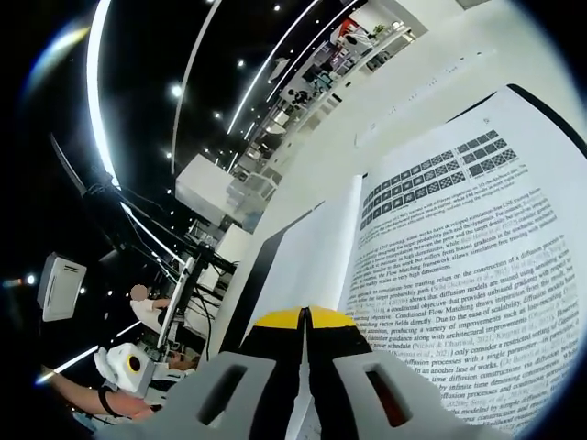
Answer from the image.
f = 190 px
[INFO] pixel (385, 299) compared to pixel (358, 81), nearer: Pixel (385, 299)
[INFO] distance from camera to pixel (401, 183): 15.6 centimetres
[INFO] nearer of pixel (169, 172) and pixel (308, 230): Pixel (308, 230)
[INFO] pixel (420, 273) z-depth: 9.7 centimetres
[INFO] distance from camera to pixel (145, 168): 279.0 centimetres
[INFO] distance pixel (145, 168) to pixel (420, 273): 427.8 centimetres
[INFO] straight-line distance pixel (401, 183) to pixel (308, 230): 16.5 centimetres
